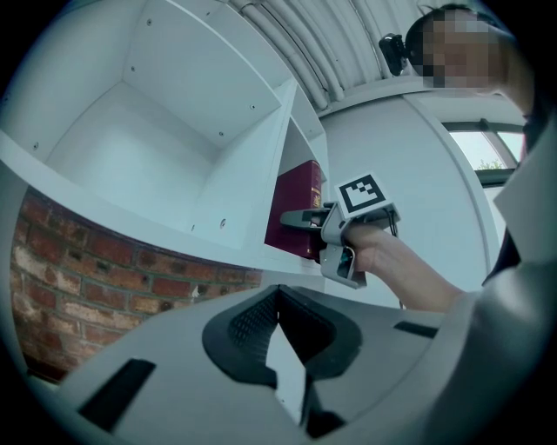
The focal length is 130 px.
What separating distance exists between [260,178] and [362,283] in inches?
8.27

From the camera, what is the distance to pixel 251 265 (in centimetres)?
13.7

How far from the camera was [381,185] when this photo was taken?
5.87 inches

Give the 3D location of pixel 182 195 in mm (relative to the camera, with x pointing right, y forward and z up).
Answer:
(-241, 281, 65)

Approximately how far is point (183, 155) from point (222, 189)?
19.5 centimetres

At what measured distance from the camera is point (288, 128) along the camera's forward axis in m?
0.28

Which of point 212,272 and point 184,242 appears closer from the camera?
point 184,242

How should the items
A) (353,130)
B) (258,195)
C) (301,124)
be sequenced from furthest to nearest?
(353,130), (301,124), (258,195)

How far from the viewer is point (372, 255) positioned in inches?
6.13

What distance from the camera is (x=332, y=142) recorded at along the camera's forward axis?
987 millimetres

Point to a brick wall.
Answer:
(104, 286)

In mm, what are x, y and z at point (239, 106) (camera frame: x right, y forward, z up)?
(-91, 237, 266)

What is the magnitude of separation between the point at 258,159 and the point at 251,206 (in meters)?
0.09

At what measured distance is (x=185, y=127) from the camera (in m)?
0.28

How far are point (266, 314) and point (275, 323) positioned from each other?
0.02 meters

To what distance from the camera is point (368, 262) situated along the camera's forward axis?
158 mm

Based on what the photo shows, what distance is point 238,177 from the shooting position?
209mm

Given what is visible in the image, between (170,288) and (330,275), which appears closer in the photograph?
(330,275)

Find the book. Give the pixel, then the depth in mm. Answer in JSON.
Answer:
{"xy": [297, 189], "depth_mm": 290}
